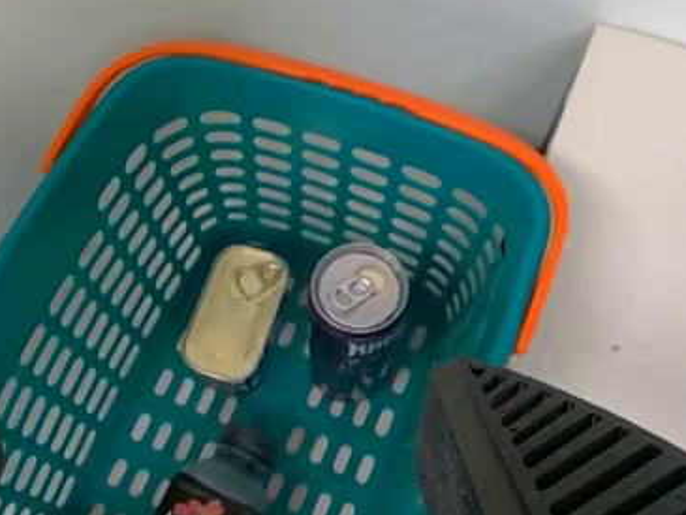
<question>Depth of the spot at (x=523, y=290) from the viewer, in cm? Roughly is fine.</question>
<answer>roughly 36 centimetres</answer>
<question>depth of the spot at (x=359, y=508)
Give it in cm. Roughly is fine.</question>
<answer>roughly 51 centimetres</answer>
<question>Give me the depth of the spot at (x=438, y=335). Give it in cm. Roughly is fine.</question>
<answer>roughly 55 centimetres</answer>
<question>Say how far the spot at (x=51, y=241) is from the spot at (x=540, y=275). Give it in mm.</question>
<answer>roughly 258 millimetres</answer>
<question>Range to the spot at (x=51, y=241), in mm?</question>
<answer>roughly 394 millimetres</answer>
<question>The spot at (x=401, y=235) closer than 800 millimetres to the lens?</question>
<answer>yes</answer>
